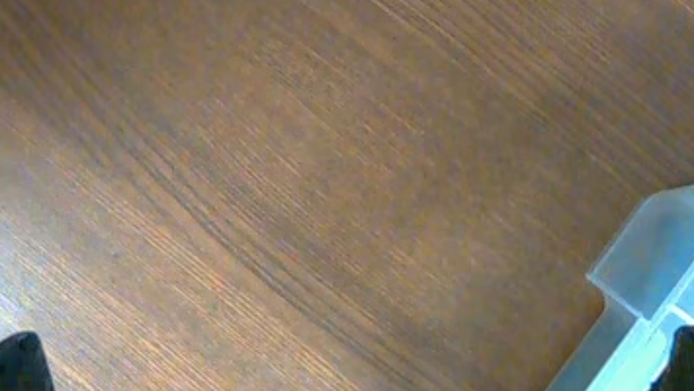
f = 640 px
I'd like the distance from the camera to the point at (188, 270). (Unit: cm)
36.1 cm

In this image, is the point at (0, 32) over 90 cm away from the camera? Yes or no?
no

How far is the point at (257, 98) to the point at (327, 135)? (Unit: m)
0.045 m

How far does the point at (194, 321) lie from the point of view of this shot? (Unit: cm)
36.1 cm

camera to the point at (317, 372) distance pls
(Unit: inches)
14.1 in

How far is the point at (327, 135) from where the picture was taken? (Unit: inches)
14.0 in

